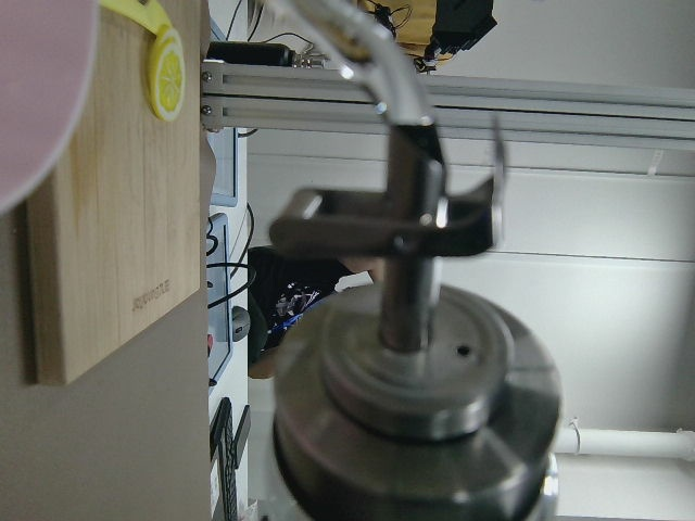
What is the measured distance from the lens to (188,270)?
471 millimetres

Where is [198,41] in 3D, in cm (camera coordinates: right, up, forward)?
(-13.9, 20.1, 46.4)

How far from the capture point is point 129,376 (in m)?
0.395

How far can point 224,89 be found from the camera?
514 mm

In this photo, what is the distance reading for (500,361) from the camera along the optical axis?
16.6 cm

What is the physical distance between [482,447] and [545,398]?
0.100 ft

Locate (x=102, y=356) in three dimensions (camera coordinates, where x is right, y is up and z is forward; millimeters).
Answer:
(-154, -61, 315)

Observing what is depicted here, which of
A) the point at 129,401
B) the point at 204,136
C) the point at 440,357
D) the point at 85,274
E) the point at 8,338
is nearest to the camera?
the point at 440,357

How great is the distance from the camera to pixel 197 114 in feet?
1.543

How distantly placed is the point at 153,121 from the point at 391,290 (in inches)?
11.26

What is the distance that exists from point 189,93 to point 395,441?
39.1 cm

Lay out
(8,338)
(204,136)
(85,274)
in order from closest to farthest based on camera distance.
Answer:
(8,338)
(85,274)
(204,136)

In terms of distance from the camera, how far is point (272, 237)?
0.560 feet

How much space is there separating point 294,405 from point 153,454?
1.155 ft

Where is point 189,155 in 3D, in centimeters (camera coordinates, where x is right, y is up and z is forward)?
(-14.5, 9.4, 45.6)

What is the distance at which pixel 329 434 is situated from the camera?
155 millimetres

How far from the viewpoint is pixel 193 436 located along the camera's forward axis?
56.8cm

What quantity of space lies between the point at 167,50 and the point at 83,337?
0.686 ft

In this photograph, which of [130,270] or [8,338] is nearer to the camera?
[8,338]

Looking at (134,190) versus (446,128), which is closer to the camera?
(134,190)

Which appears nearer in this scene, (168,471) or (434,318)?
(434,318)

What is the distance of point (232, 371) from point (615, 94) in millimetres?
974

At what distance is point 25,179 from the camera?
7.1 centimetres
